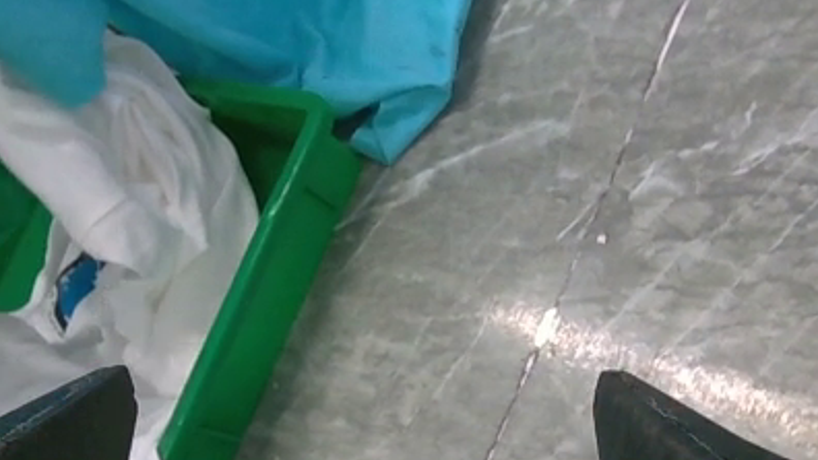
Suppose you drive the end effector forward by 13cm. Would you still come up short of the white cloth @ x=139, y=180? Yes
What's the range from the camera to the green tray @ x=300, y=168? Answer in cm. Roughly 44.9cm
How far do I need to slide sideways to line up with the green tray @ x=300, y=168? Answer in cm. 4.5cm left
Q: lateral offset of the white cloth from the end effector's fingertips. Answer in cm. 14.5cm left
